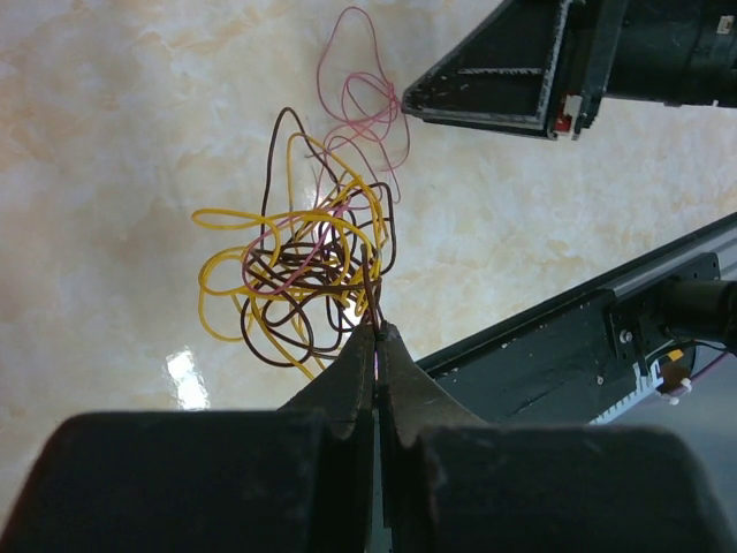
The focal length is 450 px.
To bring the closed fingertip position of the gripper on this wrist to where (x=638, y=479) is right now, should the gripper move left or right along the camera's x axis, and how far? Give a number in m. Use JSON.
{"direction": "right", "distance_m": 0.017}

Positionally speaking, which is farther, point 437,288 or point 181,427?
point 437,288

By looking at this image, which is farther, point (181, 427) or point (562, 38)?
point (562, 38)

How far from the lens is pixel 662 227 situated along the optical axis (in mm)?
486

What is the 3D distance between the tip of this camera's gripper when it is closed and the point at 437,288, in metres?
0.211

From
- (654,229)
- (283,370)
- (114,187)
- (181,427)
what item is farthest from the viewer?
(654,229)

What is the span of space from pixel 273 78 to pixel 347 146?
64 mm

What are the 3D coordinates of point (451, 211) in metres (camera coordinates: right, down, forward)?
(0.062, -0.052, 0.357)

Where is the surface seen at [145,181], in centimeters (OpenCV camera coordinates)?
(-13.2, -5.5, 25.8)

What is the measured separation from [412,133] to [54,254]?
24.3 cm

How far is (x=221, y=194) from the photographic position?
10.93 inches

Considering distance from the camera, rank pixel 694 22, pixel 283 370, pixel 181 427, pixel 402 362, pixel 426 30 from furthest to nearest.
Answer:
pixel 426 30
pixel 283 370
pixel 694 22
pixel 402 362
pixel 181 427

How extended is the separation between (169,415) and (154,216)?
257 mm

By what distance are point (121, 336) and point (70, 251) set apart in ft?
0.177

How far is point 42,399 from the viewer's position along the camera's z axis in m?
0.241

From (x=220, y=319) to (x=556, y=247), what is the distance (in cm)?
30.0

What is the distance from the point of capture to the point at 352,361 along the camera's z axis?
0.353ft

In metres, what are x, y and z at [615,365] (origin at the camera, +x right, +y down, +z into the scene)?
(0.242, 0.089, 0.448)

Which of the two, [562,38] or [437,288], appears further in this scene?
[437,288]

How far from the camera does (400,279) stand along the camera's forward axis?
339mm

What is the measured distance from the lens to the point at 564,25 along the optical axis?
206 mm

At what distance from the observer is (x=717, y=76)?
20.2 centimetres

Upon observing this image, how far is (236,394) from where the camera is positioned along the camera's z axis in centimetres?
28.8

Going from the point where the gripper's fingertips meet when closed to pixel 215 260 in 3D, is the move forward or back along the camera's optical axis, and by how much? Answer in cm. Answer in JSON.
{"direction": "forward", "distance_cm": 12.9}

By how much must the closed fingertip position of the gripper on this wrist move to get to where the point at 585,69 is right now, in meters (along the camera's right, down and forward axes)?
(0.096, -0.114, 0.055)

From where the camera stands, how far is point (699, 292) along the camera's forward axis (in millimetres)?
441
